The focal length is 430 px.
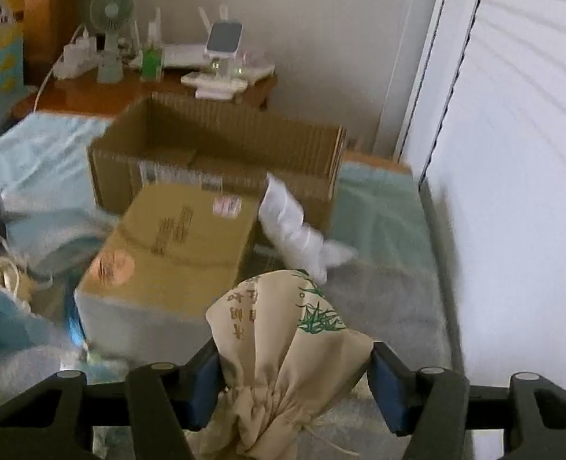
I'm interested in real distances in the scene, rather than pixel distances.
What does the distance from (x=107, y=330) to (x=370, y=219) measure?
0.276m

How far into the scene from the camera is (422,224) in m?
0.442

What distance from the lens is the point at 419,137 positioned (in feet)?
2.677

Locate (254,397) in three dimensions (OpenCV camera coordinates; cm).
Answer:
(-0.8, 4.7, 11.5)

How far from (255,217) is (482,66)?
0.292 metres

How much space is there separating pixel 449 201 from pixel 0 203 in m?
0.455

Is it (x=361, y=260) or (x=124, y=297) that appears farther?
(x=361, y=260)

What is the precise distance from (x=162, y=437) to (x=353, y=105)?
105.8 cm

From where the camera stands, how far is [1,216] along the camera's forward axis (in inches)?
13.35

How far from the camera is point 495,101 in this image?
0.348 meters

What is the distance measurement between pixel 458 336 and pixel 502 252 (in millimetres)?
87

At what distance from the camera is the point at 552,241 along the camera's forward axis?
0.723 ft

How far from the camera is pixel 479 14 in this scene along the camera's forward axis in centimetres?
42.3

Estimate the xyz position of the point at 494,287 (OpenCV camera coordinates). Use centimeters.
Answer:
(15.7, 4.2, 29.1)

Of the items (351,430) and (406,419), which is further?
(351,430)

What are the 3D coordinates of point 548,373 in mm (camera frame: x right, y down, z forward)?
(143, 76, 191)

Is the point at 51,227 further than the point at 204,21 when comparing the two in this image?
No

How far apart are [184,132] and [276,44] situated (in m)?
0.622

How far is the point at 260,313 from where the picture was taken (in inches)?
5.07

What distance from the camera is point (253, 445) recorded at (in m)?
0.112

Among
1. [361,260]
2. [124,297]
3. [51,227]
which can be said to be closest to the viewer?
[124,297]

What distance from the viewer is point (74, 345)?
0.889 feet

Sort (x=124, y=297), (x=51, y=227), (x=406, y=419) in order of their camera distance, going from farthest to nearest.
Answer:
1. (x=51, y=227)
2. (x=124, y=297)
3. (x=406, y=419)
